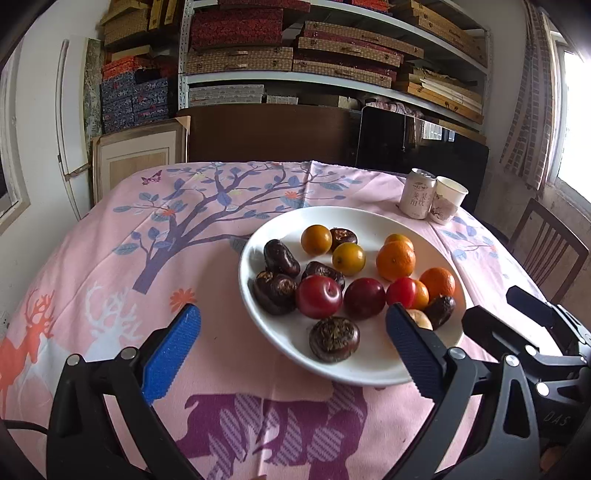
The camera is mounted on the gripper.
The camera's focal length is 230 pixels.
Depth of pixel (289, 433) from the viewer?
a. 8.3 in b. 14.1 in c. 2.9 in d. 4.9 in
d
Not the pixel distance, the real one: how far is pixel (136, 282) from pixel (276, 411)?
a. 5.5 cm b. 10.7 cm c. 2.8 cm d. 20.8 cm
d
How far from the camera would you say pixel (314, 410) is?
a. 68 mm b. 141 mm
b
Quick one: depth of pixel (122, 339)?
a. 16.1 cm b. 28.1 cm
a
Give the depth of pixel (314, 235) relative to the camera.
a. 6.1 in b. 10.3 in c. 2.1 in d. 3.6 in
b
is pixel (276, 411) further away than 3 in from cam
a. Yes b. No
a
